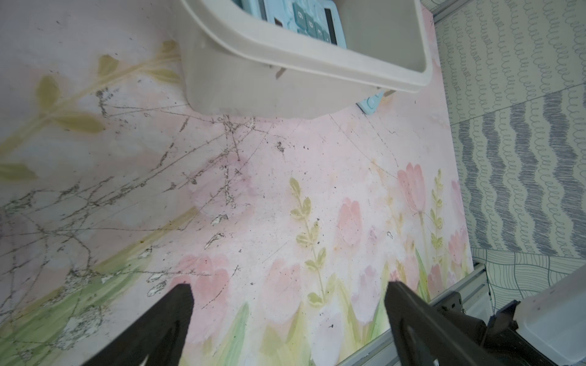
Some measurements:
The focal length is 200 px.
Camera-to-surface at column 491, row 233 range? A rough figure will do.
0.57 m
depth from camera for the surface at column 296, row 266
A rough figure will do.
0.25 m
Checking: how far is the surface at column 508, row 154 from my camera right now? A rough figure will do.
0.54 m
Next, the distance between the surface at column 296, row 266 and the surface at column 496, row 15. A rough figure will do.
0.83 m
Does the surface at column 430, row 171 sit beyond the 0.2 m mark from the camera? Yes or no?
yes
